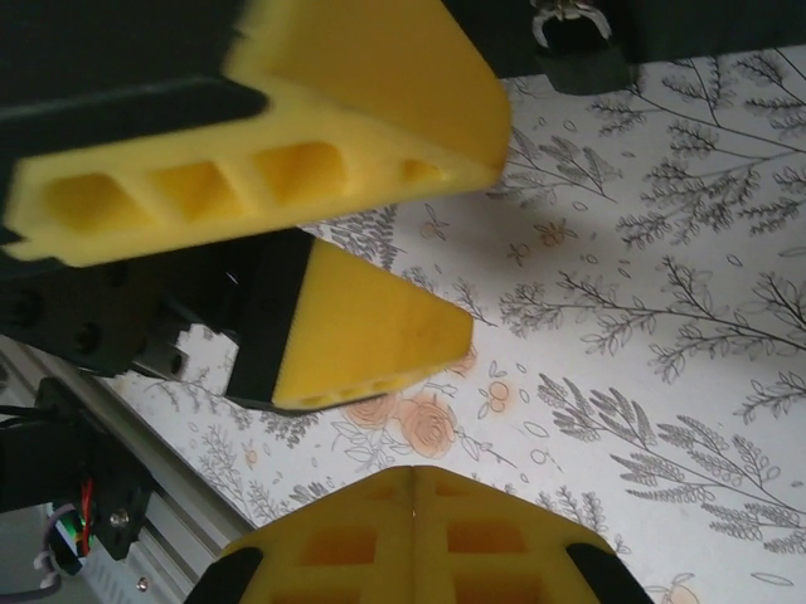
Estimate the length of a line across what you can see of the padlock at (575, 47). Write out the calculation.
Real span ≈ 3.0 cm
Edge pixels: (538, 47), (621, 47)
Apparent span = 621 - 538 = 83 px
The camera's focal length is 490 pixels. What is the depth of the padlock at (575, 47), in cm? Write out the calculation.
Depth = focal length × real span / apparent span = 490 × 3.0 / 83 = 17.7 cm
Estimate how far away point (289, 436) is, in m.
0.292
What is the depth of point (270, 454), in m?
0.299
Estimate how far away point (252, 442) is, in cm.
30.9
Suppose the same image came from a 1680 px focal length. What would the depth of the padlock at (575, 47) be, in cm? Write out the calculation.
Depth = focal length × real span / apparent span = 1680 × 3.0 / 83 = 60.7 cm
